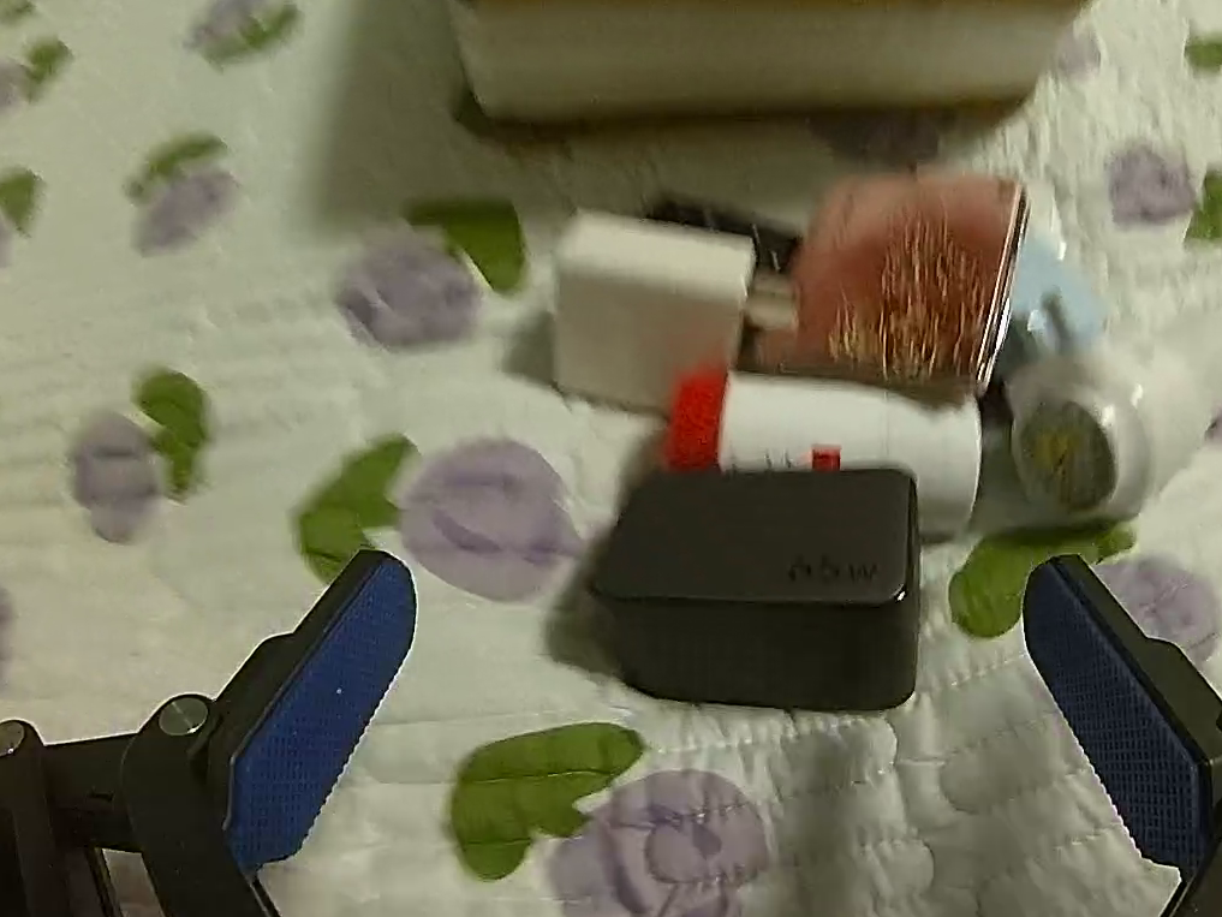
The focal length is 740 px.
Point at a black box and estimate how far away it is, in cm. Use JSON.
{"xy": [764, 597], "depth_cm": 13.1}
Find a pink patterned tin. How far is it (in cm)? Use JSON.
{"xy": [902, 285], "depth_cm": 19.2}
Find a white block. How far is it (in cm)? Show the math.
Position in the image: (644, 309)
Edge pixels: (553, 301), (742, 333)
Apparent size = sqrt((742 - 553)^2 + (333 - 301)^2) = 192 px
Actual size: about 5.1 cm
Distance from the camera = focal length * actual size / apparent size = 740 * 5.1 / 192 = 19.7 cm
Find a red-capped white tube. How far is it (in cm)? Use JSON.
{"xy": [830, 447], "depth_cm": 17.3}
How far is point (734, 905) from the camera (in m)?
0.116
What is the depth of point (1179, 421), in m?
0.157
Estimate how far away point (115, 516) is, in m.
0.176
